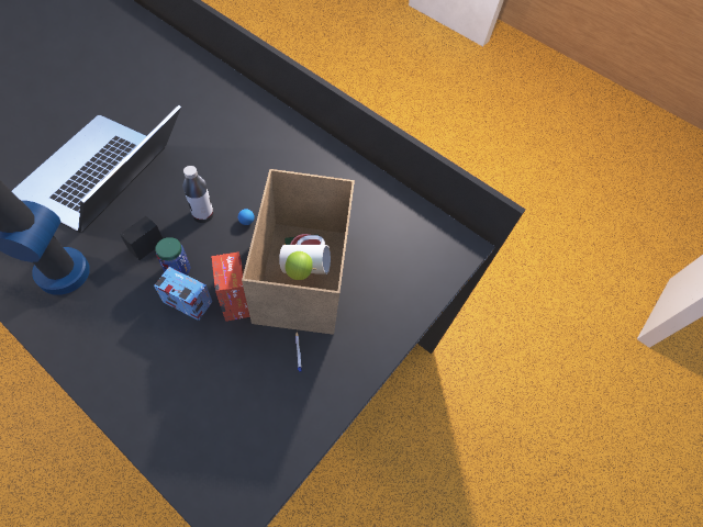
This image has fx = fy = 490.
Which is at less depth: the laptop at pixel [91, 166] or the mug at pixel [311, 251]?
mug
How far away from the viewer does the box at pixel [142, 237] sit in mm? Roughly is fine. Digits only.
1192
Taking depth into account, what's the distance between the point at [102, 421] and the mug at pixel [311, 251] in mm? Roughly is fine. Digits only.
572
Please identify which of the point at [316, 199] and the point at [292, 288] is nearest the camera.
point at [292, 288]
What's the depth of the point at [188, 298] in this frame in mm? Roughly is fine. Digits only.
1102
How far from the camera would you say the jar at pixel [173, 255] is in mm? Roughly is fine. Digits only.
1134
